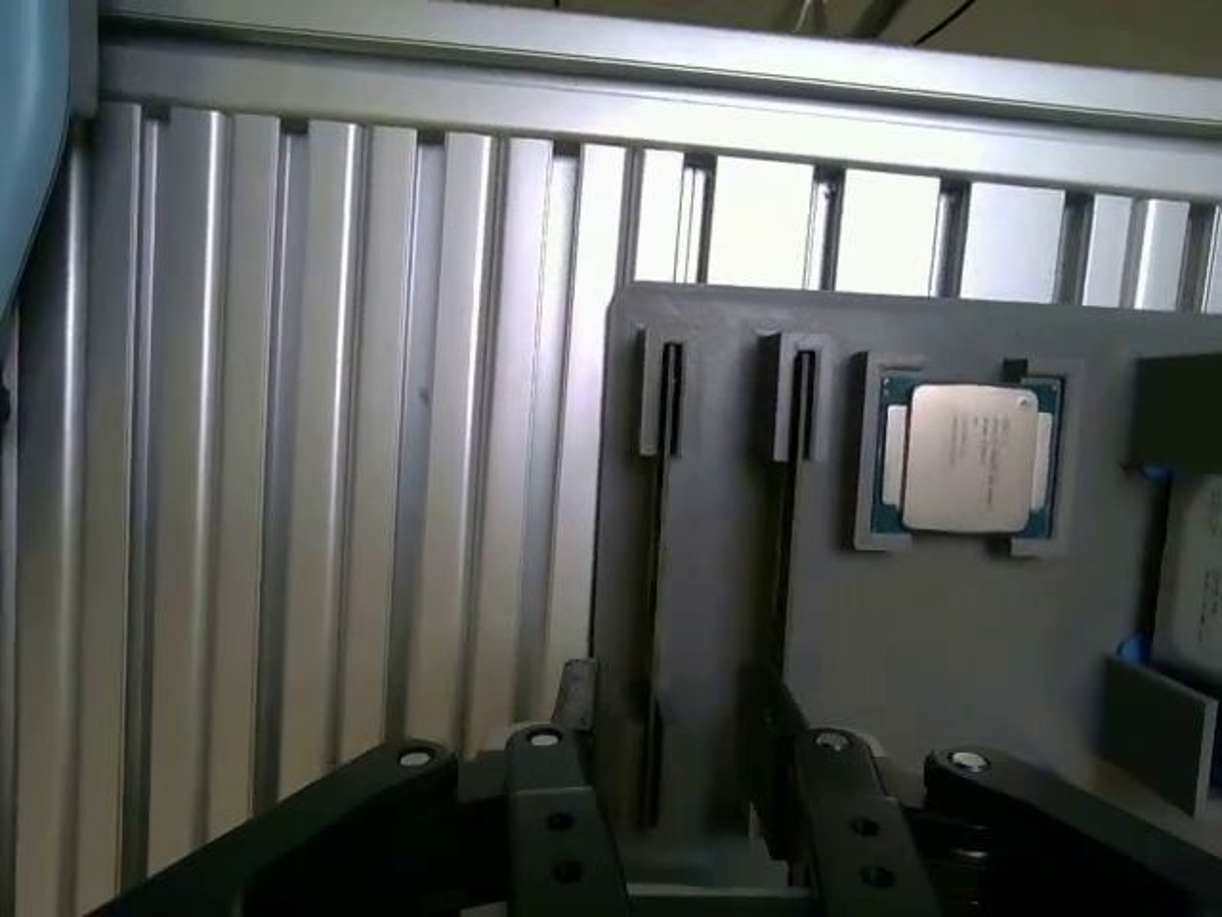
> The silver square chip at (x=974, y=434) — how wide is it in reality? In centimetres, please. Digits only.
3.9
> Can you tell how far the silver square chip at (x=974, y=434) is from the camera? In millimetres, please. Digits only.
215
